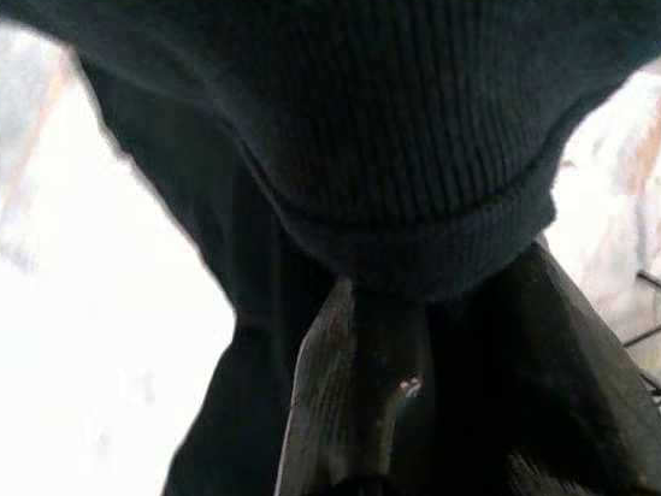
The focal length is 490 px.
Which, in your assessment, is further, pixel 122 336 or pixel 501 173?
pixel 122 336

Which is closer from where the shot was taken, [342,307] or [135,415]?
[342,307]

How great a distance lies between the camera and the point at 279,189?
0.06 meters

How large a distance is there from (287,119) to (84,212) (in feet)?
2.35

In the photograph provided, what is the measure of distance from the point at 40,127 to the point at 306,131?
0.71m

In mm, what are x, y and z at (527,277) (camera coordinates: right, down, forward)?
(26, 4, 62)

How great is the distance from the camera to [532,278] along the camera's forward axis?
0.204 ft

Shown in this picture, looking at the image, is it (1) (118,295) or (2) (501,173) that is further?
(1) (118,295)

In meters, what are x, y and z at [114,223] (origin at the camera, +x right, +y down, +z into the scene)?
(-0.310, -0.036, 0.706)

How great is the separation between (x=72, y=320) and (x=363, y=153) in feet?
2.52

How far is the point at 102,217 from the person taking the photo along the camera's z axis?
2.287ft

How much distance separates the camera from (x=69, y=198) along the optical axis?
673 millimetres

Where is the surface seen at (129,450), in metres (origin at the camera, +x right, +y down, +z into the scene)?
(-0.323, 0.326, 0.801)

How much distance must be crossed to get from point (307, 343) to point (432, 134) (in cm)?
3.1

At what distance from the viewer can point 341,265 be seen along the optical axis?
63mm

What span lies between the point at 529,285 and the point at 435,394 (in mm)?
19

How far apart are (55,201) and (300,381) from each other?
714 mm

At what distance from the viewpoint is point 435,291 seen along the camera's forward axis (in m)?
0.06

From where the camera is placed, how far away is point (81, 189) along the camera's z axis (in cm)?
67.7

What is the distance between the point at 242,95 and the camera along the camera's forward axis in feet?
0.19

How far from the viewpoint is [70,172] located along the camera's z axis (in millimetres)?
666
